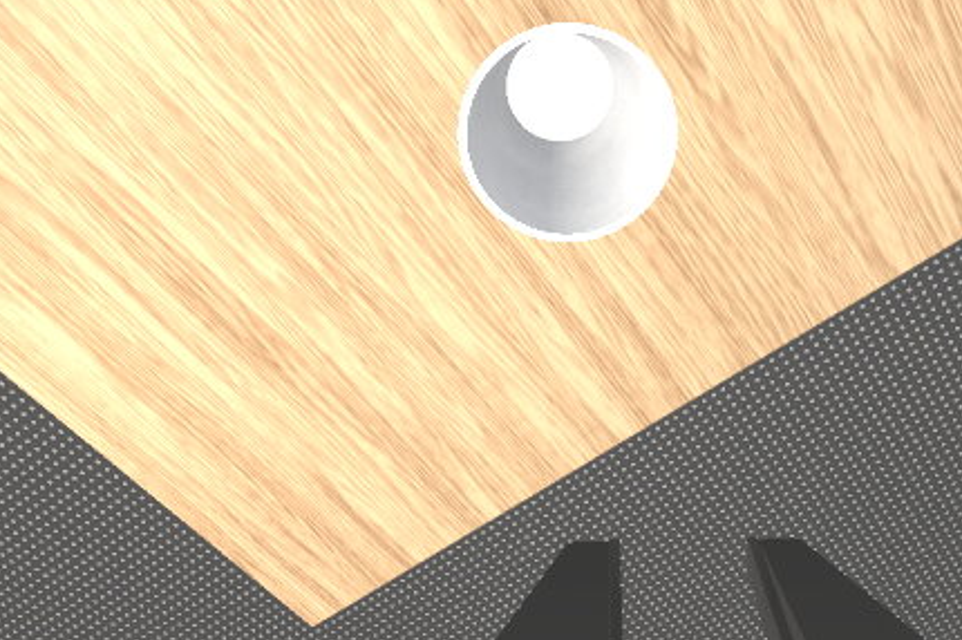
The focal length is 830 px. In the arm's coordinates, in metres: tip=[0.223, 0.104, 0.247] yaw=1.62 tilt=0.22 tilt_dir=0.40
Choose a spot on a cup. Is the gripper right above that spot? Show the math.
Cup: at (567, 133)
Going straight down, the gripper lands at: (578, 113)
Gap right in the image ~ -0.005 m
Gap up in the image ~ -0.009 m
Image right, in the arm's axes = (cos(yaw), sin(yaw)) = (cos(1.62), sin(1.62)) = (-0.049, 0.999)
Image up, in the arm's axes = (-sin(yaw), cos(yaw)) = (-0.999, -0.049)
Move = gap right * image right + gap up * image up = -0.005 * (-0.049, 0.999) + (-0.009) * (-0.999, -0.049) = (0.009, -0.005) m
Target = tip + move = (0.223, 0.104) + (0.009, -0.005) = (0.232, 0.099) m
Length of the move = sqrt(0.009**2 + (-0.005)**2) = 0.010 m
Lined up (within 0.02 m)? 0.010 < 0.02, so yes
